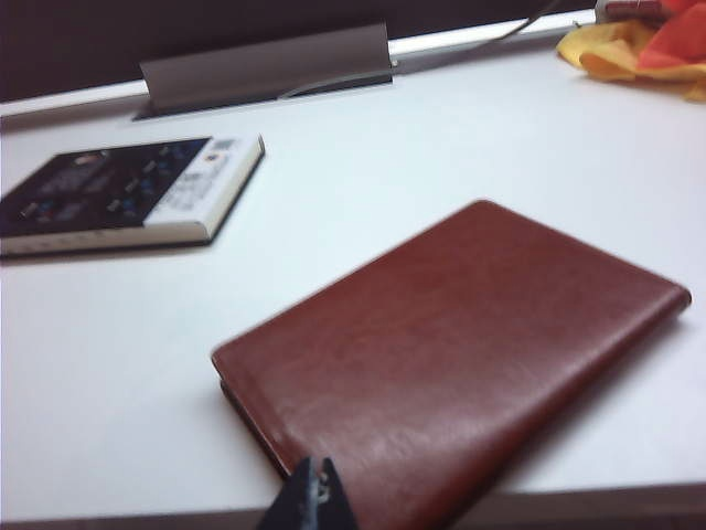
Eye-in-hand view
Looking at this frame, should the TCP go left to align with the red book? Return a boolean. false
what is distance of the red book to the camera
(Unit: metres) Leave out the unit. 0.250
